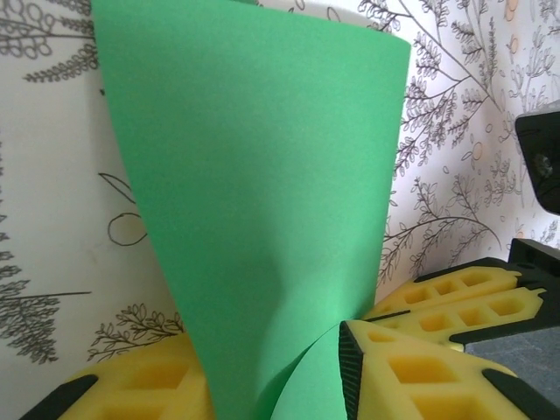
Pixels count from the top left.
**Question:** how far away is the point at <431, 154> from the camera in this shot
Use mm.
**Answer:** Approx. 143mm

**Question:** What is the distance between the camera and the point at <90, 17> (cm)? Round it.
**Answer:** Approx. 7cm

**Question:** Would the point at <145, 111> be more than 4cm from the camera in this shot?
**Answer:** Yep

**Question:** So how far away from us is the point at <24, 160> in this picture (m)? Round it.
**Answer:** Approx. 0.06m

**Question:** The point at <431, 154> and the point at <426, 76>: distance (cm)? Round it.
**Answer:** Approx. 3cm

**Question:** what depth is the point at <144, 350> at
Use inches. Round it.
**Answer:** Approx. 3in

